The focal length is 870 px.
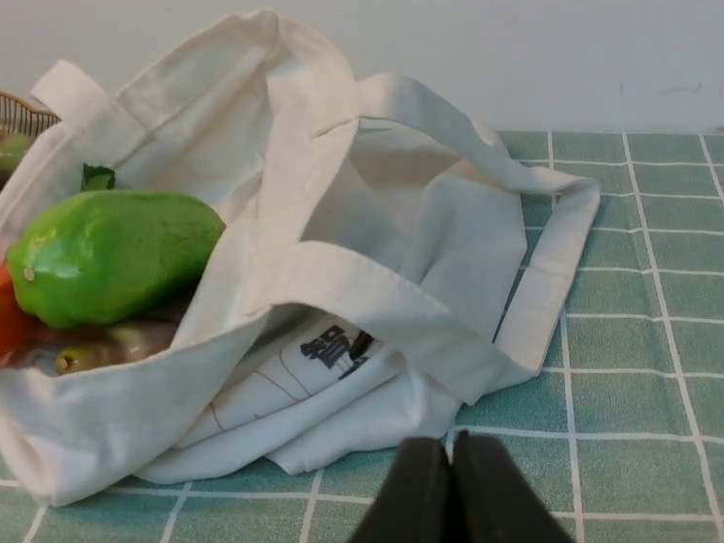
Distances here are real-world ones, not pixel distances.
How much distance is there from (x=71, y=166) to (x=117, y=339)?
0.15 m

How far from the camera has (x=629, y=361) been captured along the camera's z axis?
1.286 feet

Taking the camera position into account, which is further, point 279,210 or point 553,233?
point 553,233

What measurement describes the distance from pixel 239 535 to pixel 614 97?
1.327ft

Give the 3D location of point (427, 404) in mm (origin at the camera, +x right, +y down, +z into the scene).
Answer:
(26, 52, 341)

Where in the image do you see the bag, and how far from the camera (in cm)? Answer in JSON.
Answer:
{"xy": [328, 298], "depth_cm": 29.5}

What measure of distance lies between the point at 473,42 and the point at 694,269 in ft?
0.71

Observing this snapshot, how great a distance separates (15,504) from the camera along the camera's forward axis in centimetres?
33.4

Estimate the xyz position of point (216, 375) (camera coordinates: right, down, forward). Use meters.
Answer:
(-0.051, 0.037, 0.311)

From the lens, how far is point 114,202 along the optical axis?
34.5 cm

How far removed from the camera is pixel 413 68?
23.08 inches

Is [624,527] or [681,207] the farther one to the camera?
[681,207]

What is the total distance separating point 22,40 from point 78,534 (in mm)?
394

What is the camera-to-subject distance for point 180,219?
0.36 meters

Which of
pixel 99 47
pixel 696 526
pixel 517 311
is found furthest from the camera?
pixel 99 47

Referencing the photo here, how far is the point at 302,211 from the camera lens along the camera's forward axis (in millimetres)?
333

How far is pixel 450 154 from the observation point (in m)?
0.50

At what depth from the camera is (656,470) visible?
338 mm
